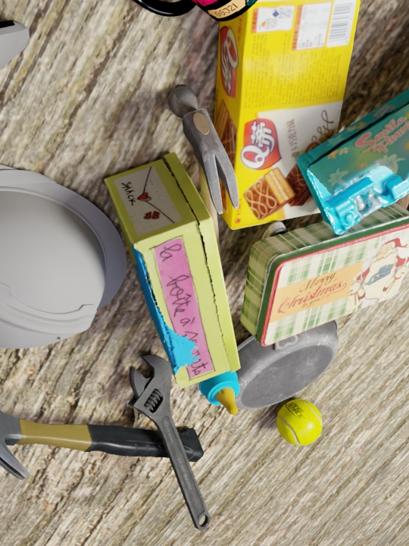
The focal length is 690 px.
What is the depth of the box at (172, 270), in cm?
71.8
